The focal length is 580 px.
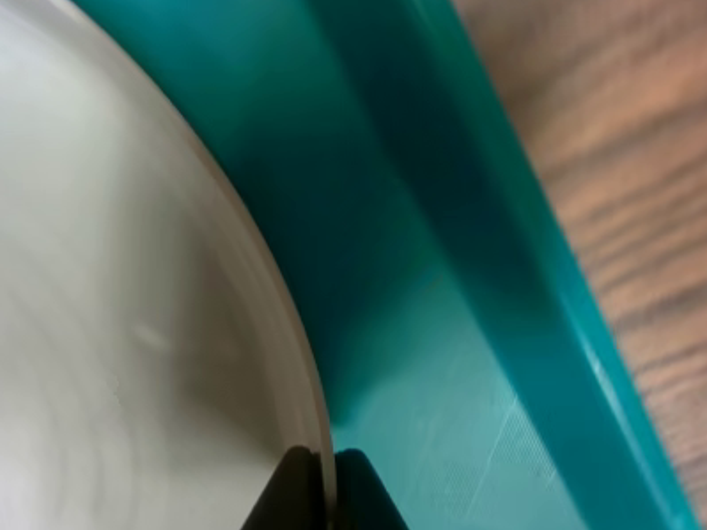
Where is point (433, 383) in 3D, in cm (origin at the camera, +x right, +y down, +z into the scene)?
(1.5, 2.2, 10.7)

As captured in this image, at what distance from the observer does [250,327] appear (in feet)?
0.316

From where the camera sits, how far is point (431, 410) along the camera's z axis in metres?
0.108

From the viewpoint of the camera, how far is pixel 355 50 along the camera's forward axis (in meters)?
0.089

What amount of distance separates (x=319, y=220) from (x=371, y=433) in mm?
43

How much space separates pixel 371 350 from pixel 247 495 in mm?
34

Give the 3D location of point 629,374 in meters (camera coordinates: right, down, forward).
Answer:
(0.050, 0.020, 0.107)

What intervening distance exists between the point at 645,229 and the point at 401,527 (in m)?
0.065

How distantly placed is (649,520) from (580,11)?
94mm

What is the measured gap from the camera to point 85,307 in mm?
96

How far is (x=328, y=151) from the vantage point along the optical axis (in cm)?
9.4

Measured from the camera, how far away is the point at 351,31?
0.088 m

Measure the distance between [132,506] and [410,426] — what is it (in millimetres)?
54

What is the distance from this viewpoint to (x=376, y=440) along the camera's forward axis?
0.111 m

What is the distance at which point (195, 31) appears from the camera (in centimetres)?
8.8

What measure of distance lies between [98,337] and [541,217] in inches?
3.07

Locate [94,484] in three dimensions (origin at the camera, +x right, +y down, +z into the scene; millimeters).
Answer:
(-48, 41, 105)

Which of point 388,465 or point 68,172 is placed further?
point 388,465

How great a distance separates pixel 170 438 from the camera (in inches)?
3.98
